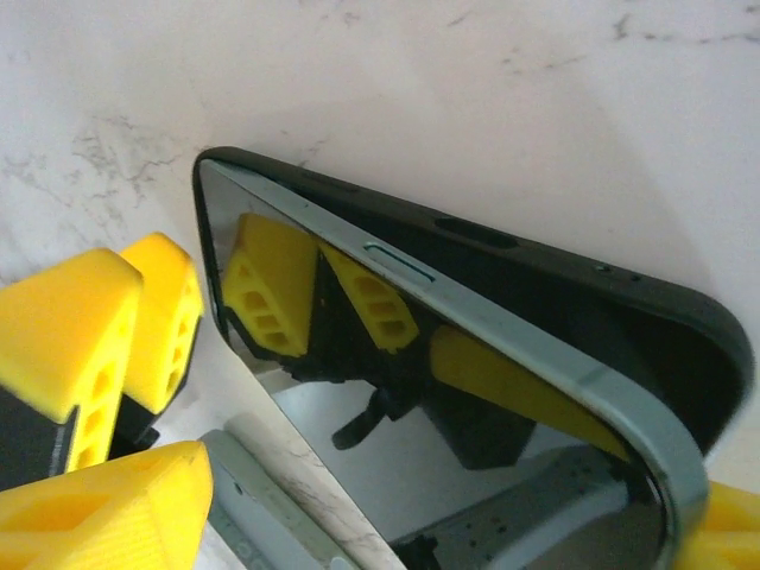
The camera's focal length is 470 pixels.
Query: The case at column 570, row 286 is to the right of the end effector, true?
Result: Yes
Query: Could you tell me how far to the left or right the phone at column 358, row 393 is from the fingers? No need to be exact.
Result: Left: 7 millimeters
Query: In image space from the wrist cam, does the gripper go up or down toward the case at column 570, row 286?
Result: Up
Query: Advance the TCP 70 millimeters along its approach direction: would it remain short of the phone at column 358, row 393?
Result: No
